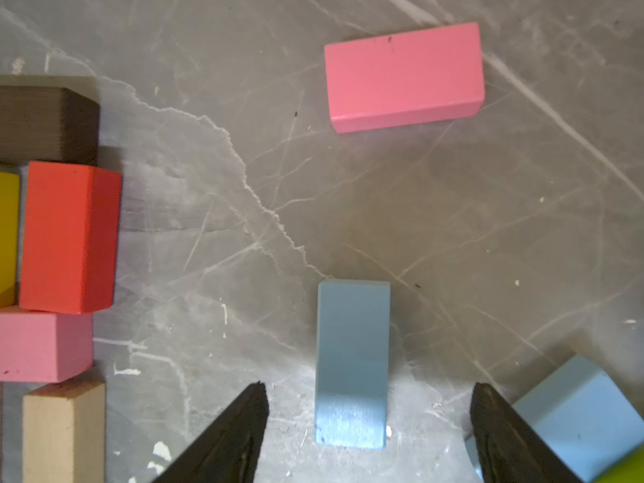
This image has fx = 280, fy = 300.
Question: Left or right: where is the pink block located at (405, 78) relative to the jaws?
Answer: right

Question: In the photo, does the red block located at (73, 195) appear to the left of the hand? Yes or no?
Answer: yes

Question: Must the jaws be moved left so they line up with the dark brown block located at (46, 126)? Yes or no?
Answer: yes

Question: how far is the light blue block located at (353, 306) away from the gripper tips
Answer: 3.0 centimeters

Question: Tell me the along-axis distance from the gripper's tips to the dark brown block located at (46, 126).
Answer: 6.4 centimeters

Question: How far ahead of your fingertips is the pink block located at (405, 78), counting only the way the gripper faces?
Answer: 6.1 centimeters

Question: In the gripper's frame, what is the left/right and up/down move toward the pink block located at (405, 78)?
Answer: 1.6 centimeters right, then 9.2 centimeters up

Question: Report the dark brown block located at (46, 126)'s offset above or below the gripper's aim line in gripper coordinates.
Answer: 7.5 centimeters up

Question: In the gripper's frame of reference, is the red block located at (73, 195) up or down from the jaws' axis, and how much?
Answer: 5.1 centimeters up

